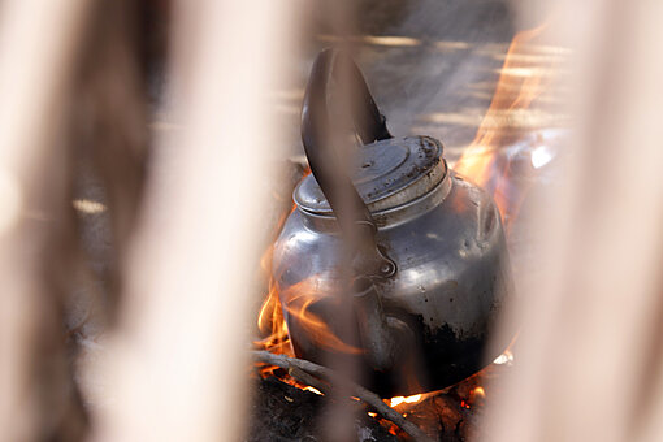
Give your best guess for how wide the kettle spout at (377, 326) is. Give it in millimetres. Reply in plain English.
Width-wise, the kettle spout at (377, 326) comes in at 33 mm.
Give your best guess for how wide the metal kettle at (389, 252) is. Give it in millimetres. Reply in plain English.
Width-wise, the metal kettle at (389, 252) comes in at 189 mm.
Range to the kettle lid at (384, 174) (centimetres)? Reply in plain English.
The kettle lid at (384, 174) has a depth from the camera of 71.7 cm.
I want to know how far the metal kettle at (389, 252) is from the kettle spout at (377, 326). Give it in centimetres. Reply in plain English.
Measured point to point, the metal kettle at (389, 252) and the kettle spout at (377, 326) are 6.6 cm apart.
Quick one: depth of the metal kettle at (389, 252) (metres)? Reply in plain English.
From the viewpoint of this photo, the metal kettle at (389, 252) is 0.708 m away.
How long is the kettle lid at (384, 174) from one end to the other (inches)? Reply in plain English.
At its longest, the kettle lid at (384, 174) measures roughly 4.9 in.
